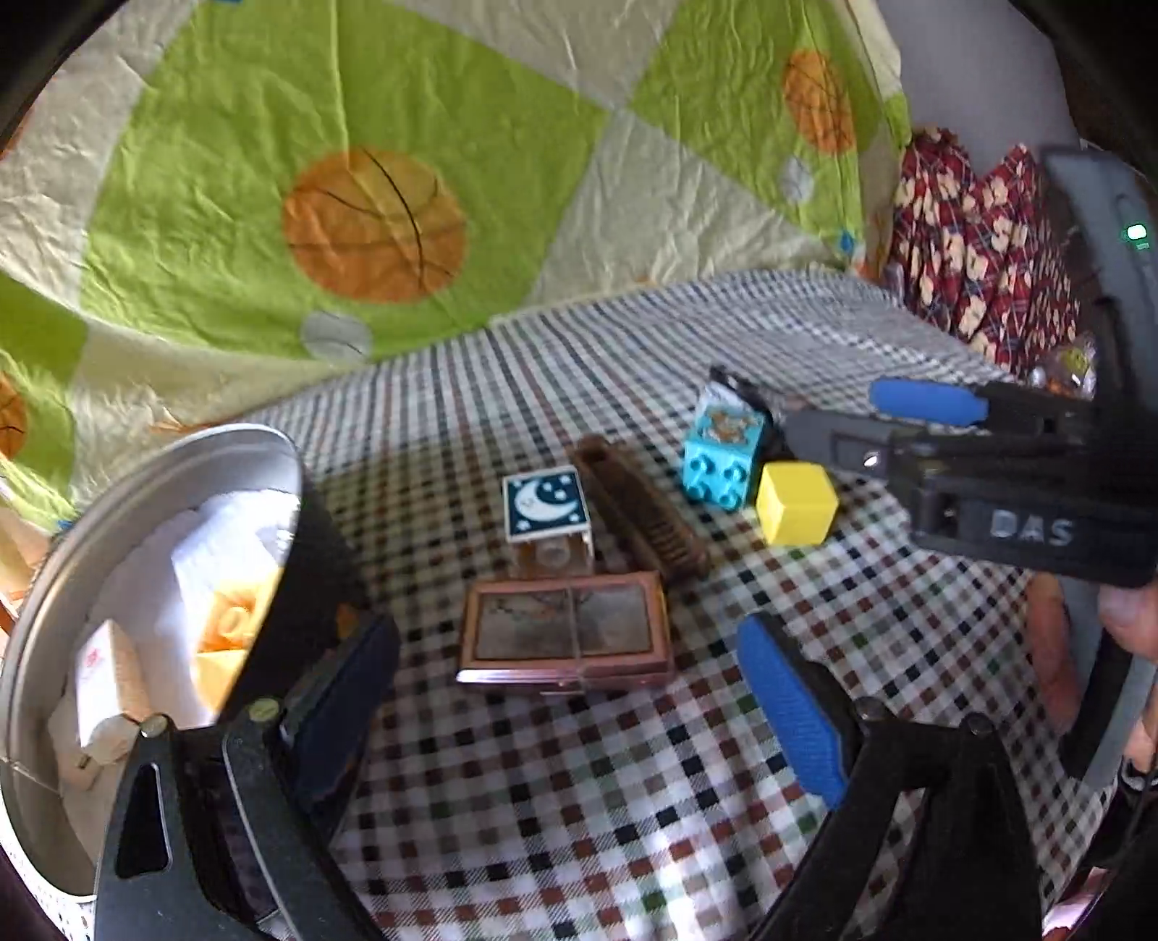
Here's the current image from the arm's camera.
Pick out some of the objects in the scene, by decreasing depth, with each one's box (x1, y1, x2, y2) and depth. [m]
1. teal toy block: [682, 406, 765, 511], 0.191 m
2. yellow cube: [756, 462, 838, 546], 0.166 m
3. moon picture block: [502, 465, 593, 578], 0.164 m
4. pink rectangular case: [457, 572, 674, 695], 0.144 m

